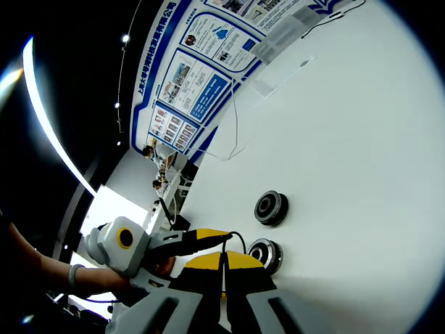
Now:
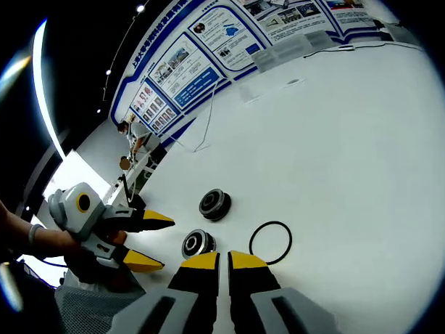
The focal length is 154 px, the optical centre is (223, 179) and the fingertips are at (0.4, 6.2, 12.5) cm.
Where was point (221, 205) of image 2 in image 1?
[279, 207]
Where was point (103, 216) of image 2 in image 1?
[150, 247]
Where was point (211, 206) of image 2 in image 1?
[269, 211]
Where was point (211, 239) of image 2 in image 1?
[277, 247]
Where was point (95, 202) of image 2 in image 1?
[138, 235]
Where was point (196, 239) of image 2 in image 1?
[261, 251]
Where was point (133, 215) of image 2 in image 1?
[184, 237]
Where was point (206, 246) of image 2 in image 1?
[274, 256]
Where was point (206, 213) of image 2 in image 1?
[266, 220]
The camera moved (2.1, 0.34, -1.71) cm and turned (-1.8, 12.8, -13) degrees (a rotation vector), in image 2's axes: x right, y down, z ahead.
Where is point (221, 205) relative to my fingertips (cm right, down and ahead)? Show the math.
Match in image 1: (279, 207)
Lens distortion: too large to triangulate
Estimated depth ~ 18.9 cm
Right of the camera = (x - centre x) * depth / focal length = (221 - 223) * 18.9 / 154 = -0.2 cm
Down from the camera = (y - centre y) * depth / focal length = (205 - 179) * 18.9 / 154 = 3.2 cm
Offset = (right, down, depth) - fingertips = (-0.2, 3.2, 18.9) - (0.4, 6.2, 12.5) = (-0.6, -3.0, 6.4) cm
Would closing now pinch that exact spot? no
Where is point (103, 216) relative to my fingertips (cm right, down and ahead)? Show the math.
Match in image 1: (150, 247)
Lens distortion: too large to triangulate
Estimated depth ~ 18.0 cm
Right of the camera ~ -18.8 cm
Down from the camera ~ 5.8 cm
Offset = (right, down, depth) - fingertips = (-18.8, 5.8, 18.0) - (0.4, 6.2, 12.5) = (-19.2, -0.4, 5.5) cm
Would closing now pinch that exact spot? no
